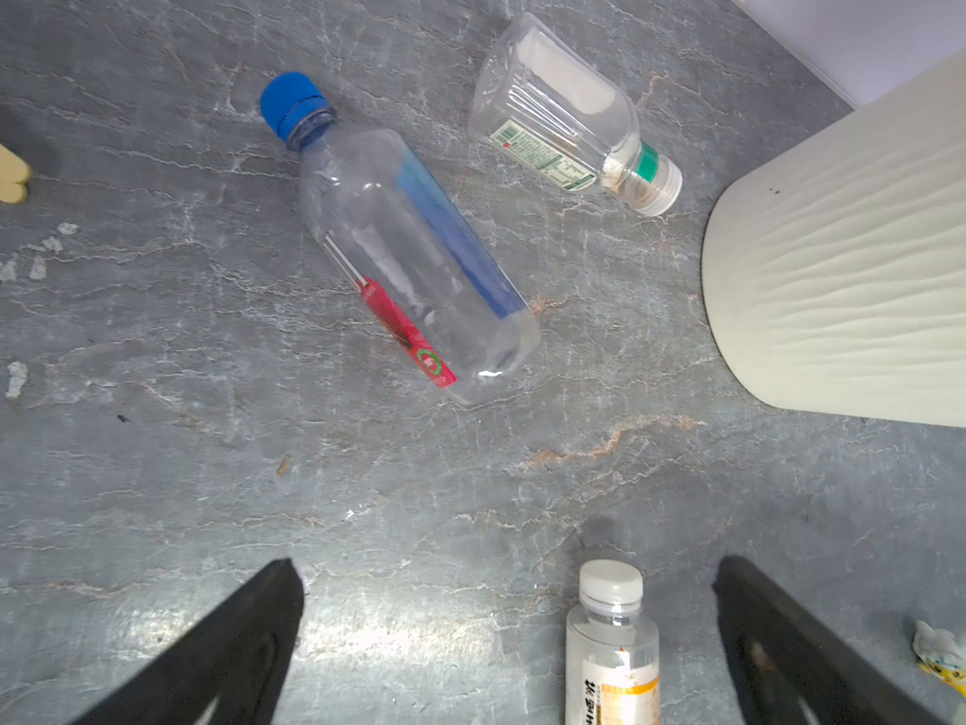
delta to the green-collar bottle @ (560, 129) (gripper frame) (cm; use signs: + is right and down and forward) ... [4.2, -8.5, 22.6]
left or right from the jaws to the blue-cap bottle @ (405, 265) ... left
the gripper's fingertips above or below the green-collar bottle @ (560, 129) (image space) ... below
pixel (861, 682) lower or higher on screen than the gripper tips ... lower
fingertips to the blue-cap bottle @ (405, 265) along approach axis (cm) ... 14.0
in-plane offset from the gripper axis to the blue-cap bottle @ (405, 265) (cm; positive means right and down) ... [-4.3, -3.0]
